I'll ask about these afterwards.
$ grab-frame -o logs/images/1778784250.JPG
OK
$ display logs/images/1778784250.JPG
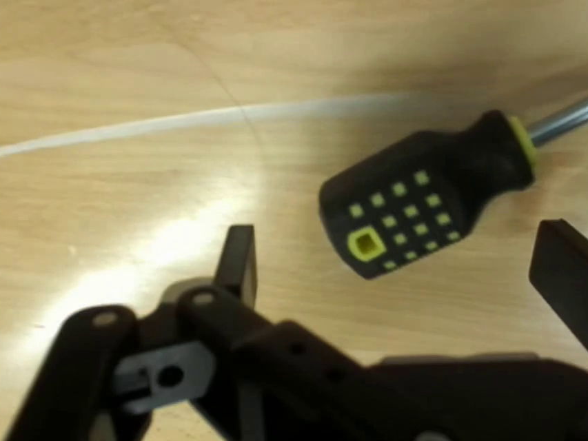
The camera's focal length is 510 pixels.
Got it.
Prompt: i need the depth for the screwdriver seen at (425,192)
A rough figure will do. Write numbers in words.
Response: Fifteen centimetres

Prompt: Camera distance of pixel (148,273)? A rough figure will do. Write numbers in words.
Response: Twenty-two centimetres

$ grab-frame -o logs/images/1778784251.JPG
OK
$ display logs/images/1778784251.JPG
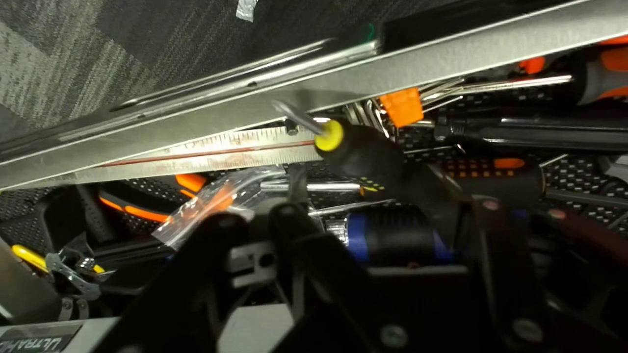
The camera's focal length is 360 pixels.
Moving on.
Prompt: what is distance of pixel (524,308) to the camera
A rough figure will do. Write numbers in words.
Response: Seven centimetres

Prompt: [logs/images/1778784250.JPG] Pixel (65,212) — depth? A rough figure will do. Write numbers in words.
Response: Twenty-two centimetres

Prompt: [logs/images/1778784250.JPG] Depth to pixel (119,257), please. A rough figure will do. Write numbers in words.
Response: Twenty-two centimetres

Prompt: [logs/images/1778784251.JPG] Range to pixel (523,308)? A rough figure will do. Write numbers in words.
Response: Seven centimetres

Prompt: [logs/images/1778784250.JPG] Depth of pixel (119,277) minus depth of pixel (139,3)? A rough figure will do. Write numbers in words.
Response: Six centimetres

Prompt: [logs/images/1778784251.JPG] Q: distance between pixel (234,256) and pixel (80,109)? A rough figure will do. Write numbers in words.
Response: One hundred twenty-six centimetres

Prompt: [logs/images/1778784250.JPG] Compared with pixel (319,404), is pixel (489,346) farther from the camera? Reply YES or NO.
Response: YES

